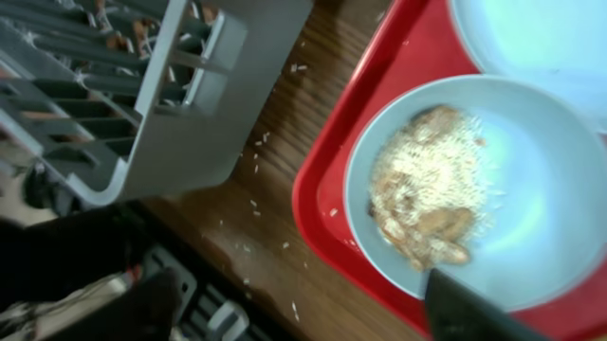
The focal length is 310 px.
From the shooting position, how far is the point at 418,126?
0.604 ft

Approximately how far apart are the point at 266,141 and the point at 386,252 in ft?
0.400

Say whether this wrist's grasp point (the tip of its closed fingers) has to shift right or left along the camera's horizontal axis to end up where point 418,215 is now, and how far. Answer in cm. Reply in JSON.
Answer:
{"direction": "right", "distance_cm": 7.3}

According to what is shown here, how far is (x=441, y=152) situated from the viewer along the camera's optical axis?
0.185m

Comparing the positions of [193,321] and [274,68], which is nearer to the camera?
[274,68]

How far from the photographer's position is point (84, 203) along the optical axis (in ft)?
0.978

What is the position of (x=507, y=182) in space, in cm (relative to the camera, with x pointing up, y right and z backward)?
(-0.7, 12.2, -18.0)

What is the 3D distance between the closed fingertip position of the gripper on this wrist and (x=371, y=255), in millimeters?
97

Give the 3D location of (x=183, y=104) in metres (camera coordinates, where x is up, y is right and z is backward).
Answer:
(0.037, -0.066, -0.174)

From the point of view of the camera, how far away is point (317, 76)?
0.733 feet

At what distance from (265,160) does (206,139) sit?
0.056m

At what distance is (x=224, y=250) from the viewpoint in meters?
0.276

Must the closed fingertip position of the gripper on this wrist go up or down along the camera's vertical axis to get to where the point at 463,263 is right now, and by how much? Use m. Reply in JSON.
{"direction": "down", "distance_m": 0.023}

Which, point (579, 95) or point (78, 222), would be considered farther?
point (78, 222)

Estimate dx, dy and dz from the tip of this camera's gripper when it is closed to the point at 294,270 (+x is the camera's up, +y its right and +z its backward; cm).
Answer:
(-4.8, -0.5, -15.7)

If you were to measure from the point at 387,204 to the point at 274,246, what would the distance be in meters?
0.106

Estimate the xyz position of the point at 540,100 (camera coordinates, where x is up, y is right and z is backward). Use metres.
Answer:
(0.034, 0.119, -0.152)

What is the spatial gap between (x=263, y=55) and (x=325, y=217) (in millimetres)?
124

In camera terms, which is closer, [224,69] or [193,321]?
[224,69]

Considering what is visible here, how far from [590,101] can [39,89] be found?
15.07 inches

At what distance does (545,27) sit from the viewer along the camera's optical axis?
0.549ft

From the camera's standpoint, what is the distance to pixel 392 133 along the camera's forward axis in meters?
0.186

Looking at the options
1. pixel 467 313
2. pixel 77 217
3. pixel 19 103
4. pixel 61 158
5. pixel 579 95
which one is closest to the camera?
pixel 467 313

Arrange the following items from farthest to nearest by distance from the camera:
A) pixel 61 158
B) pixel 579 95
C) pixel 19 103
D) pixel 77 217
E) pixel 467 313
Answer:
pixel 77 217
pixel 19 103
pixel 61 158
pixel 579 95
pixel 467 313

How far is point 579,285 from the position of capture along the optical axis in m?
0.179

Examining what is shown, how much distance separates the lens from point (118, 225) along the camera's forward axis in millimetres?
266

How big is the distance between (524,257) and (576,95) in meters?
0.093
